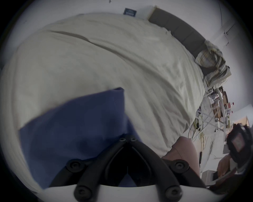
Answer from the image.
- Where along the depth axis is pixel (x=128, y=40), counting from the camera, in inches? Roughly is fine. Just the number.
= 7
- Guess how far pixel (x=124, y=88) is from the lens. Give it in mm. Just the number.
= 139
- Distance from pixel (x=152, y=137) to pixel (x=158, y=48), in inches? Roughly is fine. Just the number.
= 12
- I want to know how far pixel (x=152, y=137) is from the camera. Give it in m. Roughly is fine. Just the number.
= 0.15
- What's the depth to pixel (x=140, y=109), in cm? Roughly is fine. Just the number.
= 15
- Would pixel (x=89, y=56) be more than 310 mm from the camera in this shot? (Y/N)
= N
